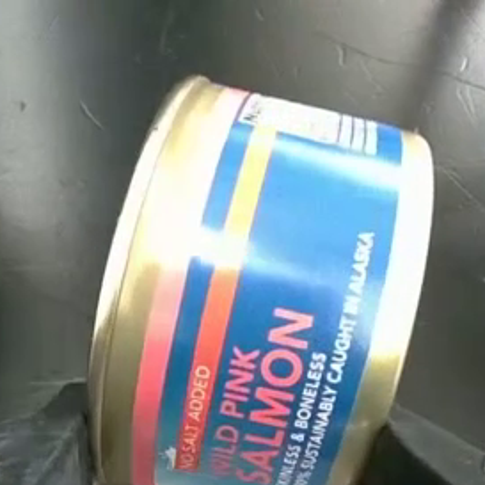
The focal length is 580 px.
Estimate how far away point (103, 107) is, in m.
0.20
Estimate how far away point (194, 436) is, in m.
0.09
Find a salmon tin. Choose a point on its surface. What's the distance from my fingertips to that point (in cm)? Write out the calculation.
Where the fingertips would meet: at (224, 415), depth ≈ 10.9 cm
Salmon tin: at (262, 304), depth ≈ 8.1 cm
Forward = object depth - fingertip depth = 8.1 - 10.9 = -2.8 cm
Right of the fingertips ≈ 0.2 cm
Down from the fingertips ≈ -2.0 cm
Straight-line distance = √(forward² + right² + down²) = √((-2.8)² + 0.2² + (-2.0)²) = 3.4 cm
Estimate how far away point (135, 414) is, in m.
0.09
